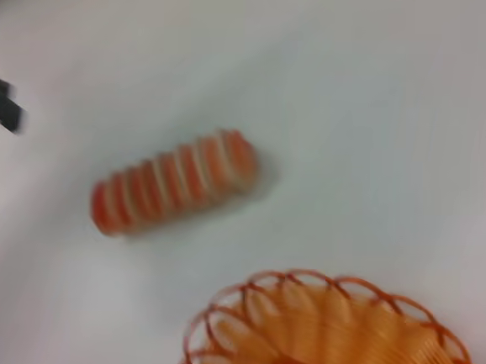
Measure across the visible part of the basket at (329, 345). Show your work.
Physical size: about 18.6 cm
Edges: (187, 336), (456, 336)
Apparent size = 456 - 187 = 269 px
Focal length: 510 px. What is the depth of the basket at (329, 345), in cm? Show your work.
Depth = focal length * physical size / apparent size = 510 * 18.6 / 269 = 35.3 cm
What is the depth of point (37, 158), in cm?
55.0
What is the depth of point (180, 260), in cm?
41.8
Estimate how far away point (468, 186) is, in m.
0.356
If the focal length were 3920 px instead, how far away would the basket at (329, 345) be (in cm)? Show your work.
Depth = focal length * physical size / apparent size = 3920 * 18.6 / 269 = 271.0 cm
